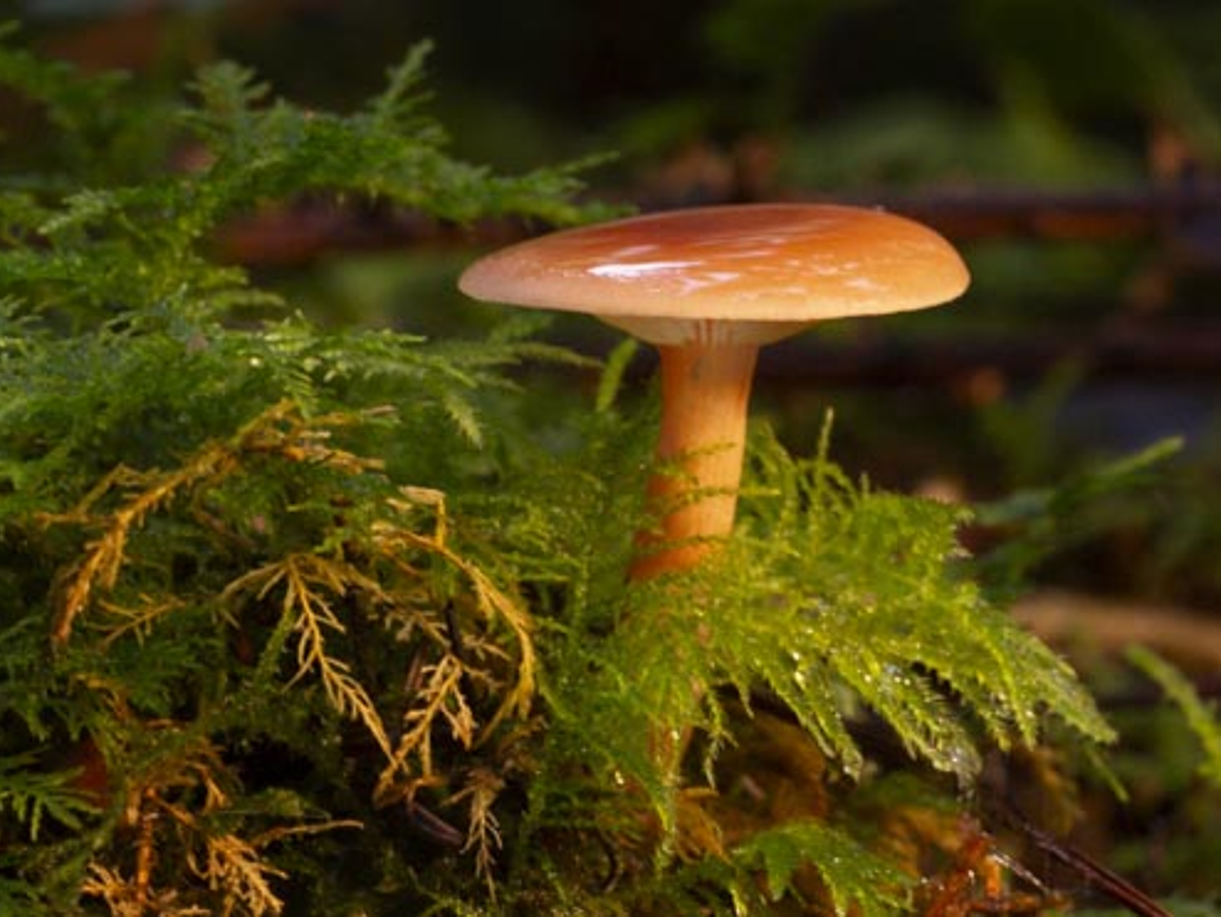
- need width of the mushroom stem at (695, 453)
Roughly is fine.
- about 8 mm
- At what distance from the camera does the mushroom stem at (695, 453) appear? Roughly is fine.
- about 206 mm
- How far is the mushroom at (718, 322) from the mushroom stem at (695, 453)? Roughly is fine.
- about 12 mm
